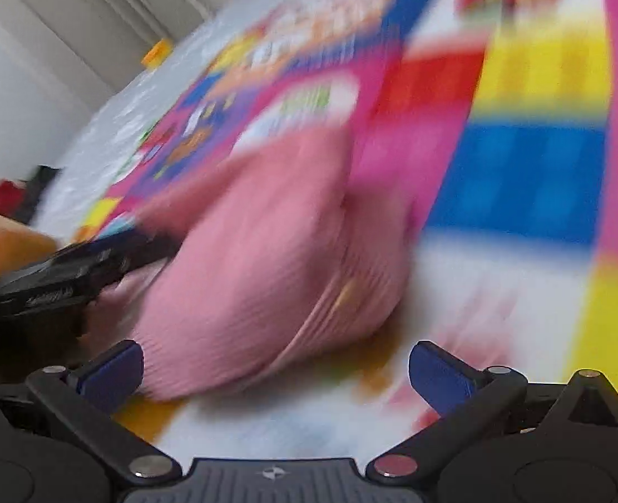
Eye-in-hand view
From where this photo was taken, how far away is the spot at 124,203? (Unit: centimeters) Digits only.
54.0

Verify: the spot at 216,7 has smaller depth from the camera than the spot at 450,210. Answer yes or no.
No.

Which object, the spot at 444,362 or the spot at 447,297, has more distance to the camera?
spot at 447,297

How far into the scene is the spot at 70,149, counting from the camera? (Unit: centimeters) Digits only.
153.1

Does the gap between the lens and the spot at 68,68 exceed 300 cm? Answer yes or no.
No.

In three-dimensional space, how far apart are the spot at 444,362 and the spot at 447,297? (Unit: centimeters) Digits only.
8.0

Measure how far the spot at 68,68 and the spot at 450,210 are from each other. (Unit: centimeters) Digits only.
221.3

